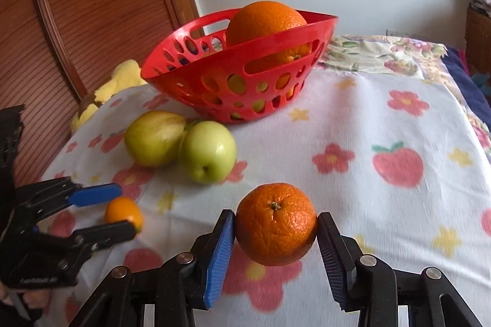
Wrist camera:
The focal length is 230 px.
With x growing to the right, is centre_x minus the yellow plush toy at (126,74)'s x greater than zero? Answer in JSON.
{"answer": "yes"}
If this photo were placed immediately to the left of another photo, would the yellow plush toy be closer to the join than to this photo's outer edge? Answer in JSON.
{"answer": "no"}
